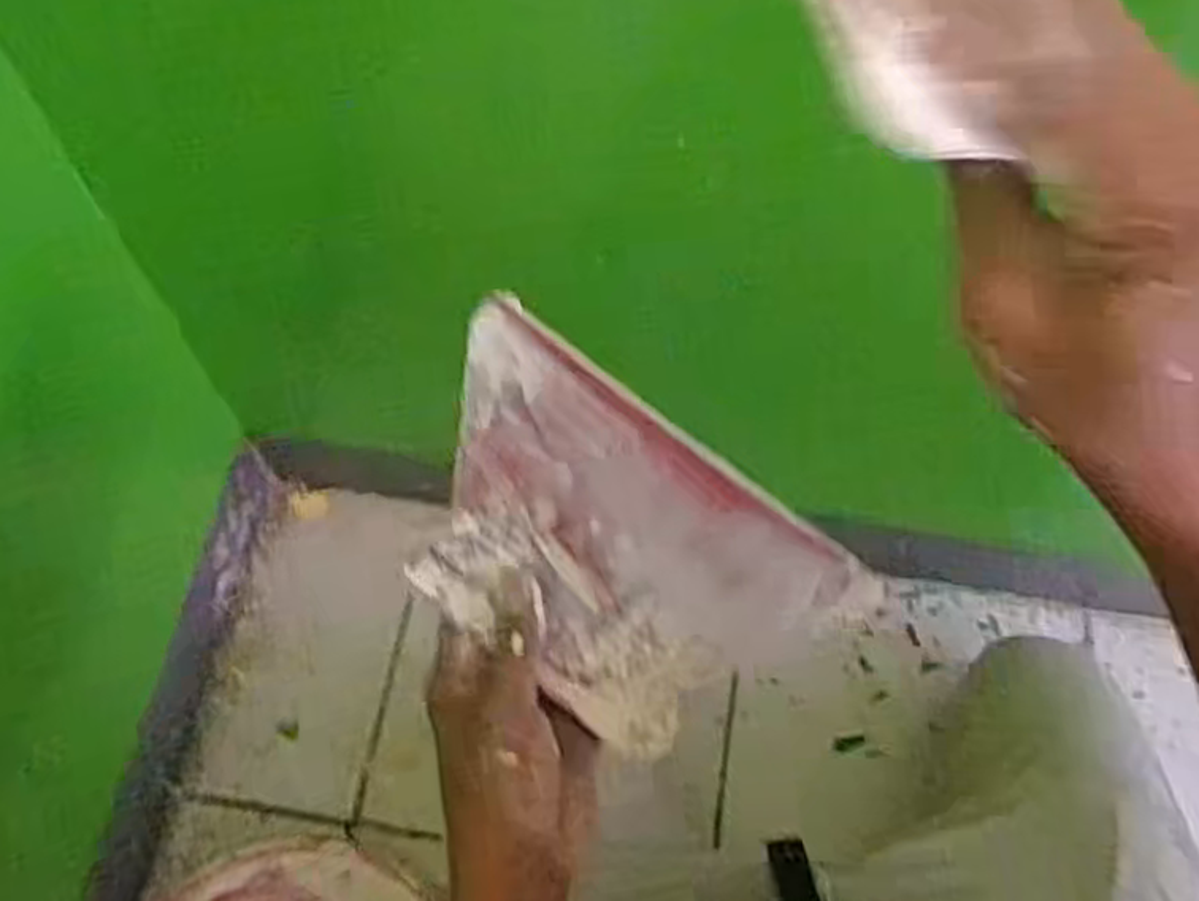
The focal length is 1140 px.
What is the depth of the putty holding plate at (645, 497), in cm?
52.0
